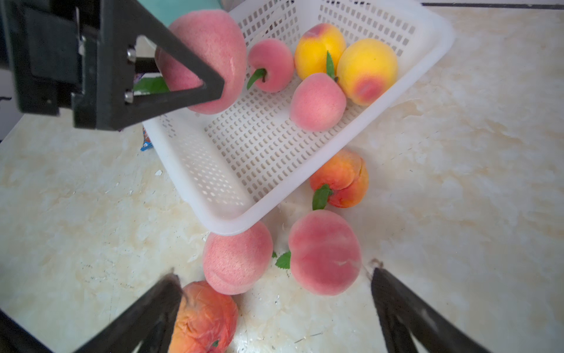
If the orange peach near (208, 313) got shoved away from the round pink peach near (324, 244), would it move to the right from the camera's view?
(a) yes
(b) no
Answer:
b
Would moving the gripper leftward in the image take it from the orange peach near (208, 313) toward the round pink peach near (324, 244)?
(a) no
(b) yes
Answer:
a
